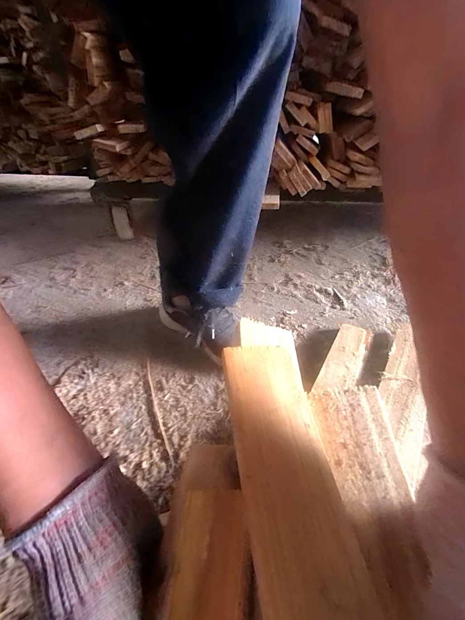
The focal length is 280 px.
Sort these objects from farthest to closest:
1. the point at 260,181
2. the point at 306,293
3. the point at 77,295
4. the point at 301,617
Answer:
the point at 77,295
the point at 306,293
the point at 260,181
the point at 301,617

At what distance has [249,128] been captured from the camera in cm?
31.4

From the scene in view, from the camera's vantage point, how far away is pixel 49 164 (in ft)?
3.775

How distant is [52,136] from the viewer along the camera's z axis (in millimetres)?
1065

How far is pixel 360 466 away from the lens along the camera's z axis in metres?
0.211

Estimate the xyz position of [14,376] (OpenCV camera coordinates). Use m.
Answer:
(-0.151, 0.046, 0.196)

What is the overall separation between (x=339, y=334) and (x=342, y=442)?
0.347 metres

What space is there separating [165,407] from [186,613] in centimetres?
32.1

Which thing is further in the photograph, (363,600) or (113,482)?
(113,482)

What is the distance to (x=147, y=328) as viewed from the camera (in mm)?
624

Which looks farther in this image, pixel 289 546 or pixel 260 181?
pixel 260 181

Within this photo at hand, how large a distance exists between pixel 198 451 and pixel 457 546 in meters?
0.187

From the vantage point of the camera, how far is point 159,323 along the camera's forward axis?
0.631 m

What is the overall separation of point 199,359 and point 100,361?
19.7cm

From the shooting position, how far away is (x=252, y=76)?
10.83 inches

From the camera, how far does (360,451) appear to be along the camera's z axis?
0.706ft

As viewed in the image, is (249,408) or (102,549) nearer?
(102,549)

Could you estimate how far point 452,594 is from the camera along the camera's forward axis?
0.410 feet

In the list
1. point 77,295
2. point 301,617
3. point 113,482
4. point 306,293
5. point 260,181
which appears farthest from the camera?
point 77,295

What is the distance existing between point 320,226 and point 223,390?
0.793 metres

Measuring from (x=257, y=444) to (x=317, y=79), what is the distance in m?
0.756

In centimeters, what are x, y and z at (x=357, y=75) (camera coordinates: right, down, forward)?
(27.2, -50.7, 58.8)

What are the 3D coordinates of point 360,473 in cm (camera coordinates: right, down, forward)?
(9.8, 12.5, 20.9)
